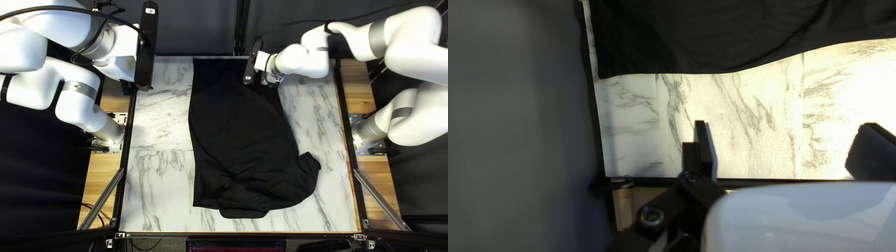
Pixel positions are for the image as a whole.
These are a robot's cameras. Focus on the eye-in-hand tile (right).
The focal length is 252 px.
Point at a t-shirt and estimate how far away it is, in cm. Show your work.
Pixel: (672, 42)
Edge pixels: (595, 39), (873, 39)
Apparent span = 873 - 595 = 278 px
Physical span ≈ 56.1 cm
Distance = focal length * physical span / apparent span = 252 * 56.1 / 278 = 50.9 cm
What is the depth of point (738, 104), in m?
0.540
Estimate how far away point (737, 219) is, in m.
0.068
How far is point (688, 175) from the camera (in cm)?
10.4
